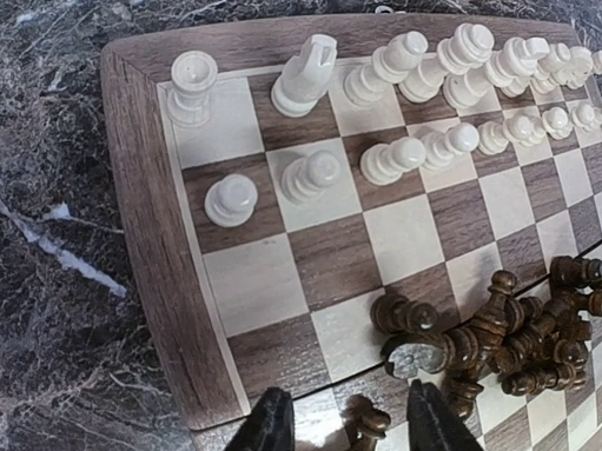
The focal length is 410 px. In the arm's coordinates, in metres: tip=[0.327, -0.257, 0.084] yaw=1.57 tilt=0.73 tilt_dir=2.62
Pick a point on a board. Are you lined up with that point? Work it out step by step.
Board: pixel (256, 305)
Spot straight below the gripper: (298, 366)
Offset right in the image ≈ -0.015 m
Offset up in the image ≈ 0.023 m
Image right, in the arm's axes = (cos(yaw), sin(yaw)) = (cos(1.57), sin(1.57)) = (0.001, 1.000)
Image up, in the arm's axes = (-sin(yaw), cos(yaw)) = (-1.000, 0.001)
Move = offset right · image right + offset up · image up = -0.015 · (0.001, 1.000) + 0.023 · (-1.000, 0.001) = (-0.023, -0.015) m
Target = tip + move = (0.327, -0.257) + (-0.023, -0.015) = (0.304, -0.272) m
Length of the move = √((-0.023)² + (-0.015)²) = 0.027 m
Lined up (within 0.02 m)? 0.027 ≥ 0.02, so no
